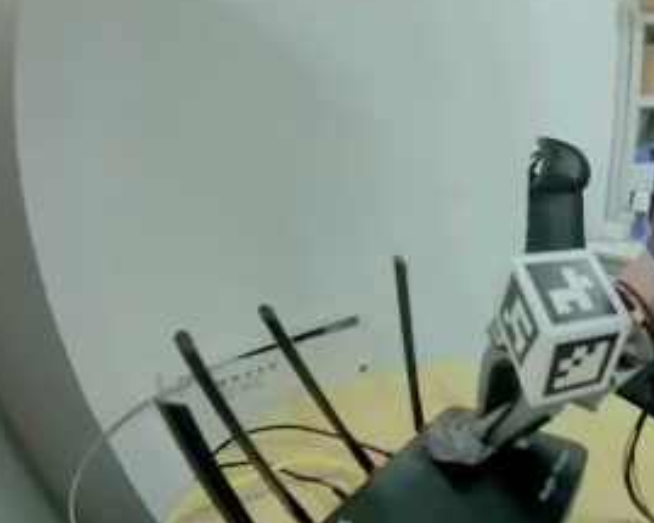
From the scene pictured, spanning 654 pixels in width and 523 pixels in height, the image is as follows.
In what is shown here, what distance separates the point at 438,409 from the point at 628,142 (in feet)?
5.931

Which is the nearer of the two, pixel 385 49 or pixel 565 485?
pixel 565 485

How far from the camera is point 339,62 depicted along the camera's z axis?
58.0cm

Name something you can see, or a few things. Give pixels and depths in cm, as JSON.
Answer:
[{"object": "router", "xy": [416, 512], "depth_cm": 24.8}]

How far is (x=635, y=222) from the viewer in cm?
122.1

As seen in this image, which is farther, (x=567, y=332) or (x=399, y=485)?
(x=399, y=485)

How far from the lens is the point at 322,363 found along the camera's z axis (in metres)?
0.598

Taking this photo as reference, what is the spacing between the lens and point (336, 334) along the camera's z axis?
61.4cm

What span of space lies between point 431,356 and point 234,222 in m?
0.456

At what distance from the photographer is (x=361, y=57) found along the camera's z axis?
595 mm

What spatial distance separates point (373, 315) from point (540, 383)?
0.465m

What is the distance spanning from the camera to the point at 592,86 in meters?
1.296

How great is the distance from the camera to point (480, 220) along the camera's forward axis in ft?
2.487

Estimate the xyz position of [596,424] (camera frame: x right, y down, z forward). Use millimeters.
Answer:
(310, 186, 323)

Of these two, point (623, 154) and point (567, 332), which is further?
point (623, 154)

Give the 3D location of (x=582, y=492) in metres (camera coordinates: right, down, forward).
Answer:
(0.229, 0.218, 0.242)

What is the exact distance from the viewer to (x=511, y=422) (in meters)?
0.265

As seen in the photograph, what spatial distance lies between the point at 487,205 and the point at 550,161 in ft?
1.282
